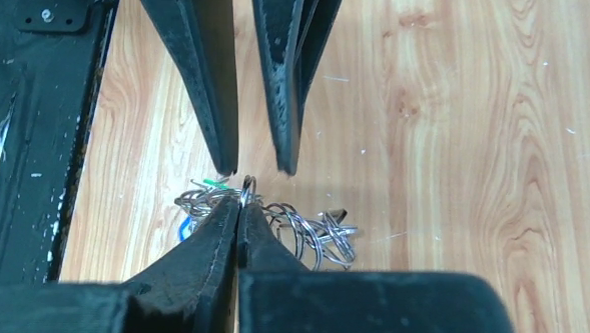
### distance camera point [165, 211]
Report lengths in inches. Number only.
13.6

### Do you think point [560, 280] or point [314, 289] is closer to the camera?
point [314, 289]

### Estimate the camera's range to point [132, 147]. Report lengths in inches. Number only.
14.2

### Point [560, 280] from point [536, 327], distance (inches)? Number only.
1.6

### What's the range from the camera to point [170, 125] (inches)? Number only.
14.5

